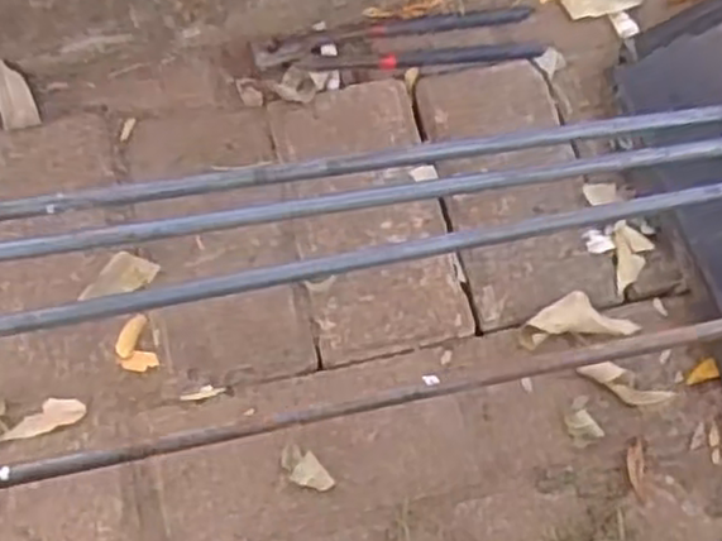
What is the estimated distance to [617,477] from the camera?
556 millimetres

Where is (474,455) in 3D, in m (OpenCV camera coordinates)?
(0.071, 0.115, 0.561)

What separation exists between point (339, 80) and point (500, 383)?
25.2 cm

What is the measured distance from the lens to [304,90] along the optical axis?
65.4cm

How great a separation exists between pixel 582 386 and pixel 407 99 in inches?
9.33

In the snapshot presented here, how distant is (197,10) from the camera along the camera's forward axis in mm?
624

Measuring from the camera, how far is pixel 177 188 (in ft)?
1.551

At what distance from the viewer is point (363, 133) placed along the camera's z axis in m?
0.643

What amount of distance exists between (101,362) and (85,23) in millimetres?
222

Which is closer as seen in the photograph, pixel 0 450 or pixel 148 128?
pixel 0 450

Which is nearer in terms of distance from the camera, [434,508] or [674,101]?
[434,508]

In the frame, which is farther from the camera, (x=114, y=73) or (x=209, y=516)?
(x=114, y=73)

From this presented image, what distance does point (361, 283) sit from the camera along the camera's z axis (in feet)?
1.975

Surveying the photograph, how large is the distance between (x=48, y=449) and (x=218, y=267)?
155mm

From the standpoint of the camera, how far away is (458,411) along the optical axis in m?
0.573

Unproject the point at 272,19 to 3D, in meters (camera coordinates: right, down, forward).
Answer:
(-0.064, -0.182, 0.659)

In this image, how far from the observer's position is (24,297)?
582 millimetres

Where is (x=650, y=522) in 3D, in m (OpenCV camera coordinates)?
(0.175, 0.153, 0.547)

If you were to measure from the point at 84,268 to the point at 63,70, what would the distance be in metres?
0.145

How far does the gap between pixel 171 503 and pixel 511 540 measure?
8.03 inches

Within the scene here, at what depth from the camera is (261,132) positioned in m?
0.646
